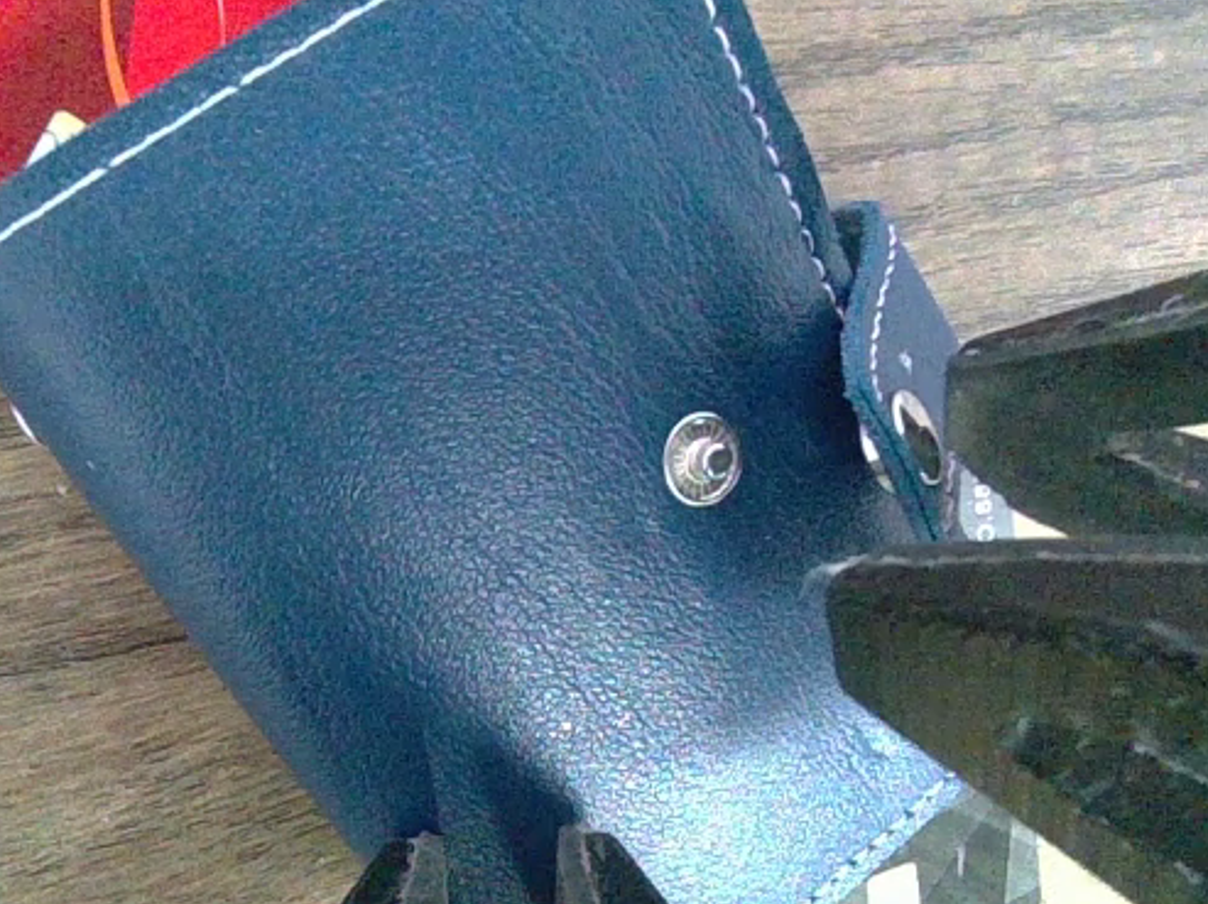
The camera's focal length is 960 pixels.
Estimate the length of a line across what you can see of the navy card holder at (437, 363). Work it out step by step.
Actual size ≈ 10.1 cm
Edge pixels: (258, 30), (866, 879)
Apparent size = sqrt((866 - 258)^2 + (879 - 30)^2) = 1044 px
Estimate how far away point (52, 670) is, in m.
0.096
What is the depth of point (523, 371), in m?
0.086
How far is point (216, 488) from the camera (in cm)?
8.1
